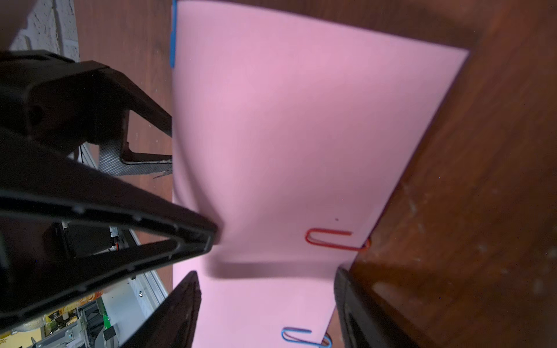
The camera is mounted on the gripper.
Query: Gripper-frame vertical error to the pink sheet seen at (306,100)? (in centimeters)
Result: up by 7.8 centimeters
Query: Along the gripper's axis, how far is the red paperclip ahead of the jaws? (in centimeters)
Result: approx. 0.8 centimeters
Query: Gripper pointing at the red paperclip with under 5 centimeters of offset from its axis? Yes or no?
Result: yes
Query: depth from camera for the pink sheet
(in centimeters)
Result: approx. 7.0 centimeters
Query: Give the horizontal offset in the image from the fingertips to the pink sheet. (in centimeters)
Result: right by 1.3 centimeters
